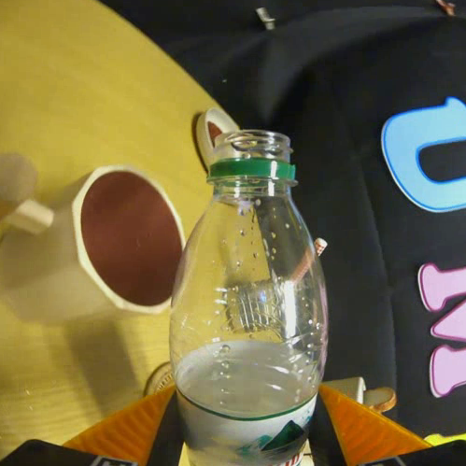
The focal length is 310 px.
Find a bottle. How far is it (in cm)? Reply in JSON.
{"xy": [248, 293], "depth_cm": 9.5}
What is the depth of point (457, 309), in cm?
55.2
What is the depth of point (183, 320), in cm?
10.3
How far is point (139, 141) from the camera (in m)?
0.380
